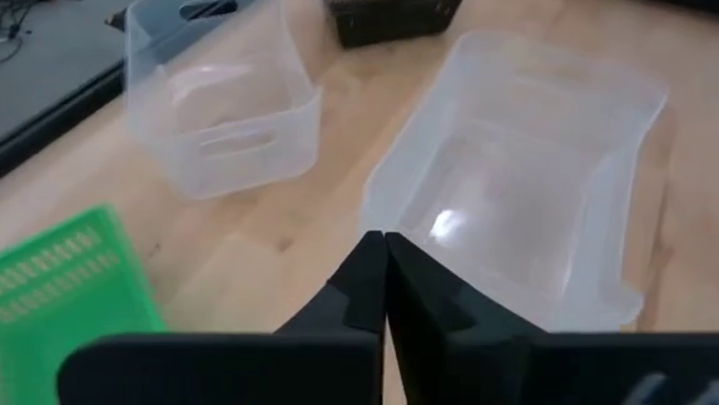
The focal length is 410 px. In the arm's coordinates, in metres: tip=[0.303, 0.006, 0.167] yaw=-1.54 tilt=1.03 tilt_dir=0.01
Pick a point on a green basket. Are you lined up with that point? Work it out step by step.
Green basket: pixel (56, 294)
Going straight down, the gripper lands at: (350, 397)
Error right in the image ≈ -0.202 m
Error up in the image ≈ 0.061 m
Image right, in the arm's axes = (cos(yaw), sin(yaw)) = (cos(-1.54), sin(-1.54)) = (0.031, -1.000)
Image up, in the arm's axes = (-sin(yaw), cos(yaw)) = (1.000, 0.031)
Move = error right × image right + error up × image up = -0.202 × (0.031, -1.000) + 0.061 × (1.000, 0.031) = (0.055, 0.204) m
Target = tip + move = (0.303, 0.006) + (0.055, 0.204) = (0.358, 0.210) m
Length of the move = √(0.055² + 0.204²) = 0.211 m
Lined up (within 0.02 m)? 0.211 ≥ 0.02, so no
